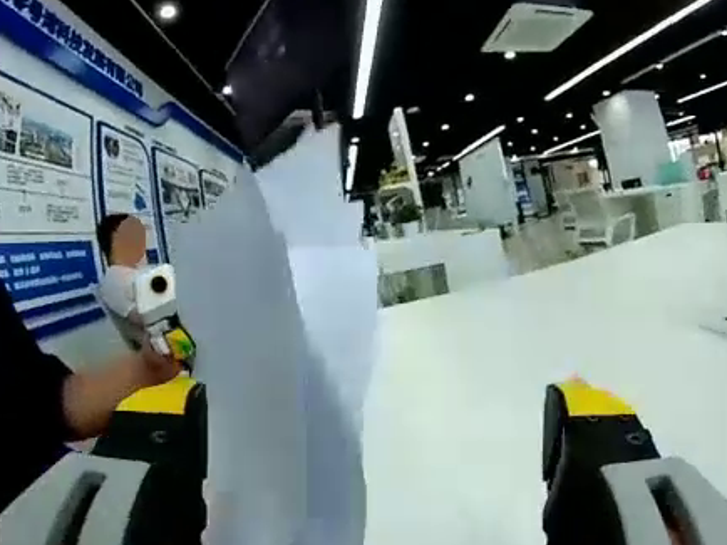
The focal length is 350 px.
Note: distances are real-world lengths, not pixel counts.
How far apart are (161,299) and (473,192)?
2.903 meters

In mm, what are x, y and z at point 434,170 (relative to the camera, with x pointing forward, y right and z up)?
(4946, 1044, 1487)

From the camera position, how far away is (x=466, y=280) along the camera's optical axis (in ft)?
6.796

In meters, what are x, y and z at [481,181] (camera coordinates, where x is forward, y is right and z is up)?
(2.689, 0.961, 0.722)

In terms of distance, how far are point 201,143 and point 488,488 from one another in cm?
423.7

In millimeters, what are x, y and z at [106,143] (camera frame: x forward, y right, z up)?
(1755, -1712, 781)

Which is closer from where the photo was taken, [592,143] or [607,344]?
[607,344]

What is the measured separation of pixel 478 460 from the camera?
0.637 ft

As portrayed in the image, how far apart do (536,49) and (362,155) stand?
2.748 metres

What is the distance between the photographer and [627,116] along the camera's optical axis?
13.920 ft

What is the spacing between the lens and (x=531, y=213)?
15.928 ft

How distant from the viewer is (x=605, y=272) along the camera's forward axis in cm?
52.3

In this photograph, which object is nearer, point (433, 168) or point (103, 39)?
point (103, 39)

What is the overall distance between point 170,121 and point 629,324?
140.96 inches

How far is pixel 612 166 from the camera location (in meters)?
4.514

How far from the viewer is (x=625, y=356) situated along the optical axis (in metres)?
0.248

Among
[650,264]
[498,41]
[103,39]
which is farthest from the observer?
[498,41]

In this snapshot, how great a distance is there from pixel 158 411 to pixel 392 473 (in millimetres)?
167

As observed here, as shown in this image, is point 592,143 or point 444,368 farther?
point 592,143

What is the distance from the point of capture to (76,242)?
144.4 centimetres

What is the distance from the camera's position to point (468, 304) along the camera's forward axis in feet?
1.865

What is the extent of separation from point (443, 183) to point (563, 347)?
491.6cm

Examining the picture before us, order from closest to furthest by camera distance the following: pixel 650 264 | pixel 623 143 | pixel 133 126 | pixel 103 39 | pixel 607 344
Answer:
pixel 607 344 < pixel 650 264 < pixel 103 39 < pixel 133 126 < pixel 623 143
